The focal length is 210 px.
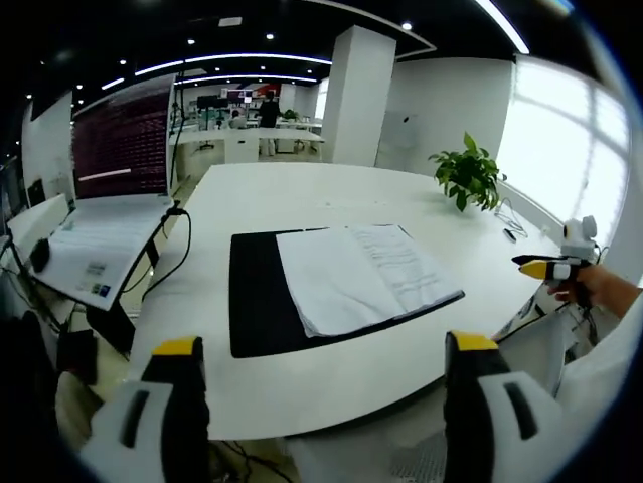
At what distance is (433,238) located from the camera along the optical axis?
608mm

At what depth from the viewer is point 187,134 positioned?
2389 millimetres

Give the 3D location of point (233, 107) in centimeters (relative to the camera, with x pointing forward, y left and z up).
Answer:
(382.0, 200.4, 305.4)

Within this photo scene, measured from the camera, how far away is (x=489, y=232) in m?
0.75

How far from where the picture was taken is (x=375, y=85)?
2.34 metres

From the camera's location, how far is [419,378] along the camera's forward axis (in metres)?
0.25

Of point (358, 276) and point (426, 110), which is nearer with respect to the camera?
point (358, 276)

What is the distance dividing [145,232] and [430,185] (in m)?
1.41

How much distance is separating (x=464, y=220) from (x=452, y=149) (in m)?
2.21

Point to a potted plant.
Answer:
(468, 171)

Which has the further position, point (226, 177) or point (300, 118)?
point (300, 118)

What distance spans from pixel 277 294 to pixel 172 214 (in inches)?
9.70

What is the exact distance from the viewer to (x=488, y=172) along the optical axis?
72.1 cm

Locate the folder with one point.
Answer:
(332,277)

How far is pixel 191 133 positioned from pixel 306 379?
11.432ft

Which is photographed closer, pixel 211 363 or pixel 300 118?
pixel 211 363

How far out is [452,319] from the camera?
0.35 m

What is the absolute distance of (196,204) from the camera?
0.61 metres

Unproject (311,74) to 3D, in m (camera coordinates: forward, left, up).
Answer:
(5.266, 0.346, 5.352)
